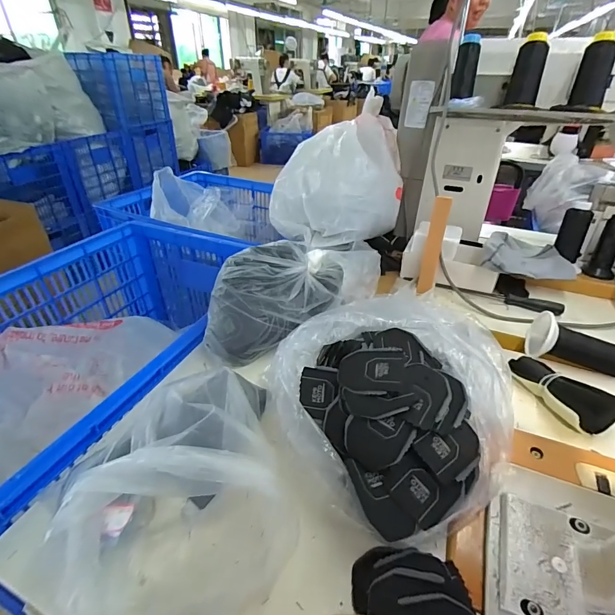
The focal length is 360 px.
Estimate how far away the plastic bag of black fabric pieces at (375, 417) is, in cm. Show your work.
Endpoints: (404, 289), (402, 546)
True size ~ 31.7 cm
Size in the image = sqrt((404 - 402)**2 + (546 - 289)**2) = 257 px
Distance from the camera = focal length * true size / size in the image = 360 * 31.7 / 257 = 44.4 cm
